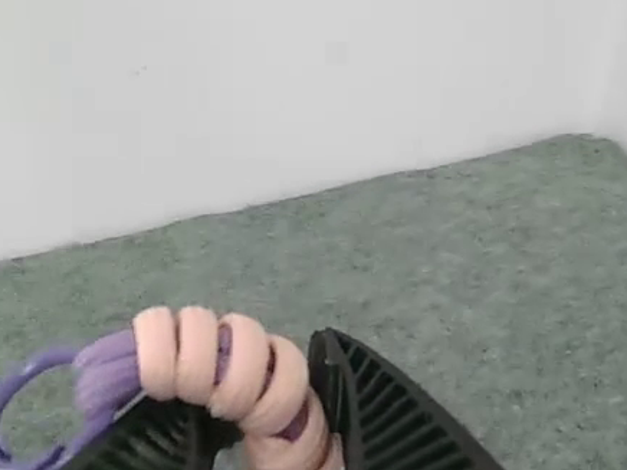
the spot at pixel <491, 120> depth from viewpoint: 621mm.
the spot at pixel <463, 306> depth: 435mm.
the spot at pixel <322, 400> depth estimate: 113mm.
depth to the spot at pixel <433, 105>: 587mm.
the spot at pixel <16, 124> depth value: 459mm.
viewer distance to the spot at pixel <565, 171>: 569mm.
